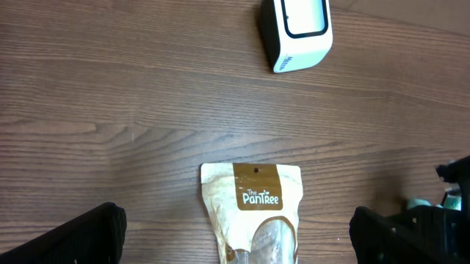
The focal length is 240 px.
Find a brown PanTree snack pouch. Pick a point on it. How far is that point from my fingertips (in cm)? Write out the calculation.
Where the fingertips would meet: at (234, 217), depth ≈ 9.5 cm
Brown PanTree snack pouch: at (252, 191), depth ≈ 31.5 cm
Ahead = object depth - fingertip depth = 31.5 - 9.5 = 22.0 cm
Right of the fingertips ≈ 2.2 cm
Down from the fingertips ≈ 4.4 cm
Distance = √(ahead² + right² + down²) = √(22.0² + 2.2² + 4.4²) = 22.5 cm
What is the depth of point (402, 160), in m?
0.422
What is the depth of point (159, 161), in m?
0.323
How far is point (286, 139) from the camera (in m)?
0.375
